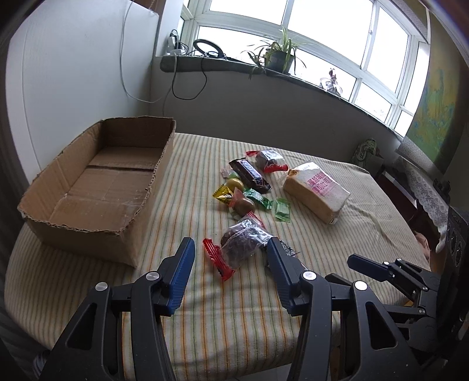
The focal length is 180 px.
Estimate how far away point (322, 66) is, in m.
1.123
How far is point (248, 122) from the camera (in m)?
0.741
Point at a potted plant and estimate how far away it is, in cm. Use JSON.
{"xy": [279, 56], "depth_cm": 56.7}
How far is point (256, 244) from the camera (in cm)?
18.1
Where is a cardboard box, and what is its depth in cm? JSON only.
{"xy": [90, 204], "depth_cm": 18.7}
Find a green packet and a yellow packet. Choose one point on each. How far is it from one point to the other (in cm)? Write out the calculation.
Green packet: pixel (251, 193), depth ≈ 26.5 cm
Yellow packet: pixel (223, 195), depth ≈ 24.6 cm
Difference in the image plane ≈ 4.0 cm
Depth difference = 26.5 - 24.6 = 1.9 cm
Distance = sqrt(difference in the image plane^2 + depth difference^2) = sqrt(4.0^2 + 1.9^2) = 4.4 cm
